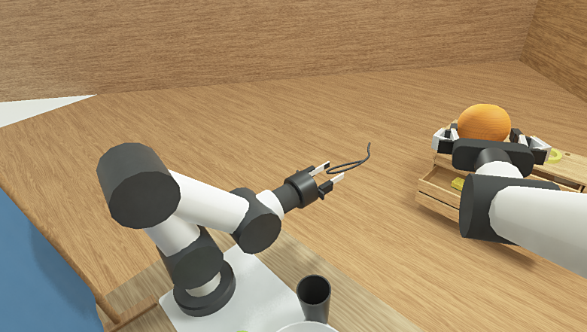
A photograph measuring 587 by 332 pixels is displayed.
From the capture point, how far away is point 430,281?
160.7 centimetres

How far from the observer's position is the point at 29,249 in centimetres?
40.3

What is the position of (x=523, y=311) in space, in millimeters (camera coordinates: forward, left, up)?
(1433, -1058, -669)

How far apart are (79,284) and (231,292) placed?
30.3 cm

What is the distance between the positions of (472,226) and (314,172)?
55.5cm

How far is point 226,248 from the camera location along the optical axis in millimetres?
845

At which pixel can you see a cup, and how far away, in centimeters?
(314, 295), 66.0 centimeters

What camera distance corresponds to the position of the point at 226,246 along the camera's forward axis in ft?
2.793

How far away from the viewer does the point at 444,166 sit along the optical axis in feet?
6.102

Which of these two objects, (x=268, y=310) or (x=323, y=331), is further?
(x=268, y=310)

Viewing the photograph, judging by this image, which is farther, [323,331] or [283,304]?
[283,304]

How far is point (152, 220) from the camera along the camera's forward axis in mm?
523

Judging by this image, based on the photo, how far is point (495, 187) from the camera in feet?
0.937

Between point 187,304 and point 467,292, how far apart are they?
141.2cm

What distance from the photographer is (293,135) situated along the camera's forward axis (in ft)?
9.597

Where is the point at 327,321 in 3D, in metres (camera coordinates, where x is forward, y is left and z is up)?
(0.655, -0.071, -0.321)

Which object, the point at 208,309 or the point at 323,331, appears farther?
the point at 208,309

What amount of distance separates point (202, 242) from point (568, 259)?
0.565 metres
